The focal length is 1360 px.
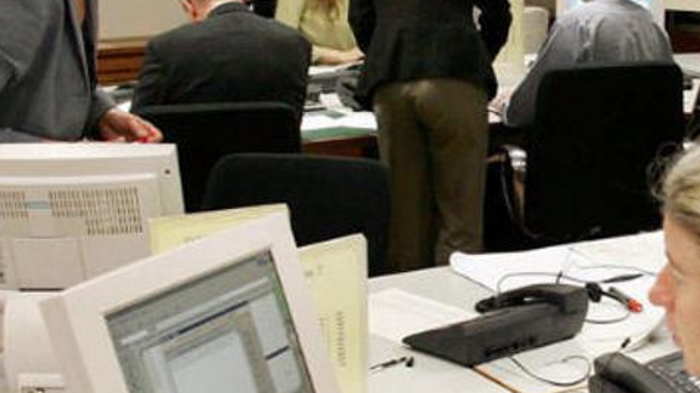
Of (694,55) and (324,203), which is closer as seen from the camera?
(324,203)

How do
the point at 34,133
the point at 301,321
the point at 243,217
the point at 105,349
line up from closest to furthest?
the point at 105,349, the point at 301,321, the point at 243,217, the point at 34,133

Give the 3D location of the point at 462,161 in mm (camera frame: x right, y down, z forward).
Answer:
(371, -117, 4481)

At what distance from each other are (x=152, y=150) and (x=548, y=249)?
1202mm

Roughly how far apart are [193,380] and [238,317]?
11 centimetres

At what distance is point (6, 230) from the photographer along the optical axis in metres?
2.16

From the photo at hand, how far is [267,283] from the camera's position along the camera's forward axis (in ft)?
5.45

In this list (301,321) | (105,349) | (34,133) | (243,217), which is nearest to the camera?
(105,349)

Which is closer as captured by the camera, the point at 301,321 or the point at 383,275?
the point at 301,321

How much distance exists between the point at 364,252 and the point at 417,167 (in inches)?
96.8

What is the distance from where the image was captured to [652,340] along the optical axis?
2.44 m

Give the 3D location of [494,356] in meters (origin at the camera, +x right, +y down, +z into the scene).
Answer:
(0.26, 0.28, 2.40)

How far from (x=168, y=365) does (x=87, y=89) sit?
4.45ft

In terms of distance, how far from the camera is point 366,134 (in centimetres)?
460

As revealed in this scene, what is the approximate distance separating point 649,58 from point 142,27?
3.33 m

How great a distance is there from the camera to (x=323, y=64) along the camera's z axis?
5.71 metres

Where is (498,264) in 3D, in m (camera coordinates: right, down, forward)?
(0.32, 0.15, 2.92)

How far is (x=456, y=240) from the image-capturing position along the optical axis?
456 centimetres

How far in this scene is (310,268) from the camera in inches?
79.7

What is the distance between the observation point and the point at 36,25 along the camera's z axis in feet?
8.34

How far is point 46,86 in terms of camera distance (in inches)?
103

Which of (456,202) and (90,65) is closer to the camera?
(90,65)

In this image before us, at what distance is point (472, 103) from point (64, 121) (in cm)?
196
